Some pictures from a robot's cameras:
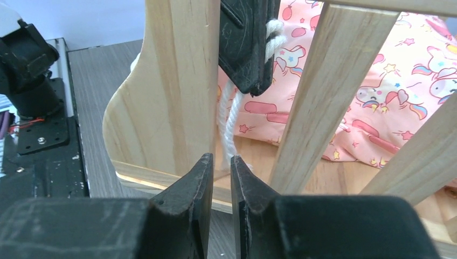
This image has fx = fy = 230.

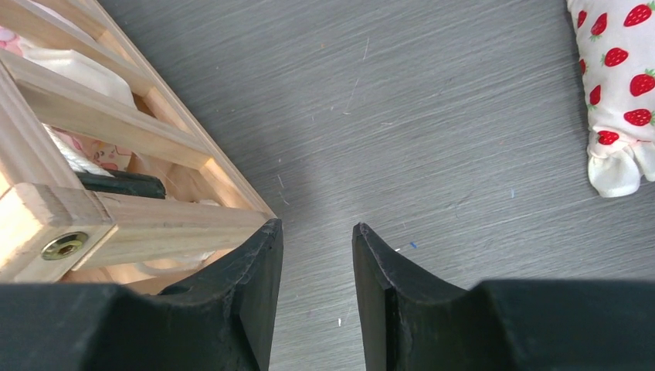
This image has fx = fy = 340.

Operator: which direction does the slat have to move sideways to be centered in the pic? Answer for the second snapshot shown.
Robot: right
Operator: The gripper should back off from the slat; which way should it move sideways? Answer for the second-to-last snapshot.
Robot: left
